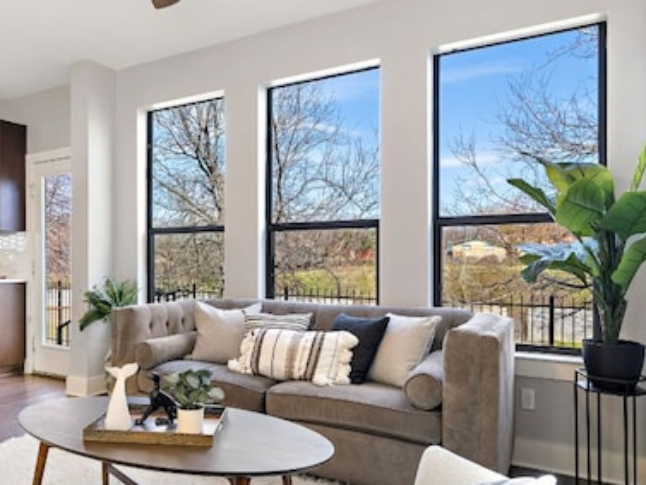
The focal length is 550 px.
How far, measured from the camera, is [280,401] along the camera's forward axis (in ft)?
9.41

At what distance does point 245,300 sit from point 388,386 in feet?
4.68

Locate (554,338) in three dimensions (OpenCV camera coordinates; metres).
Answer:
(1.31, 0.56, 3.42)

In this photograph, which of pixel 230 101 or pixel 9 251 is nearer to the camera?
pixel 230 101

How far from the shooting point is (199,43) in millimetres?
4404

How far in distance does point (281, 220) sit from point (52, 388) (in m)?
2.60

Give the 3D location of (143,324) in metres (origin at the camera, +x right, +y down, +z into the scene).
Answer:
(-1.19, 0.54, 3.51)

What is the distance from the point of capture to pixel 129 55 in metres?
4.57

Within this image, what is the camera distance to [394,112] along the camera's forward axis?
3767mm

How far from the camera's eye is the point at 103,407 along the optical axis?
7.65 ft

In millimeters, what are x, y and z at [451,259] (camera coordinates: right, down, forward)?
(793, 115, 3688)

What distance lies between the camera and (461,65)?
3.75 meters

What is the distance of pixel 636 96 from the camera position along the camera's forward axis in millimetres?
3204

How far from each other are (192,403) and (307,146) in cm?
263

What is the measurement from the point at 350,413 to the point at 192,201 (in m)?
2.60

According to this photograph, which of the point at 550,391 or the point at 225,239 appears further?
the point at 225,239

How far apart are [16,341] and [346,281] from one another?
11.6 ft

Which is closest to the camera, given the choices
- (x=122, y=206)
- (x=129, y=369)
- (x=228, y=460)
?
(x=228, y=460)

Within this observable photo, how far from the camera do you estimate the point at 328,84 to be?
4.19 meters

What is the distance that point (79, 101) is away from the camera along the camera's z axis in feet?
15.2

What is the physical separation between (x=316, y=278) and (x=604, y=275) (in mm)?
1910

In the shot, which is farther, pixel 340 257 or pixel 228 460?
pixel 340 257

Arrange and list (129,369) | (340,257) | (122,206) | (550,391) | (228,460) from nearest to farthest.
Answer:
(228,460) < (129,369) < (550,391) < (340,257) < (122,206)
